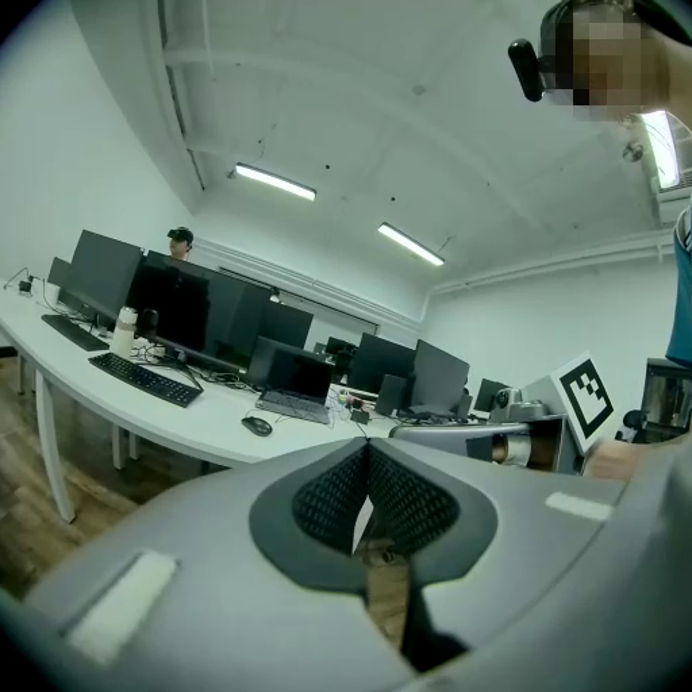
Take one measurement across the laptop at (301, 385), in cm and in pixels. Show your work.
Real size: about 30.9 cm
Opposite edges: (268, 376), (328, 393)
Apparent size = sqrt((328 - 268)^2 + (393 - 376)^2) = 62 px
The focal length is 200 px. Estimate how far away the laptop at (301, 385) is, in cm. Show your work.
Distance from the camera = focal length * real size / apparent size = 200 * 30.9 / 62 = 99.7 cm
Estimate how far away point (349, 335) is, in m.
4.218
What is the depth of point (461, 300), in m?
3.518
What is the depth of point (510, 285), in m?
2.705
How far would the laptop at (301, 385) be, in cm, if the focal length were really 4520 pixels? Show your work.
Distance from the camera = focal length * real size / apparent size = 4520 * 30.9 / 62 = 2252.7 cm
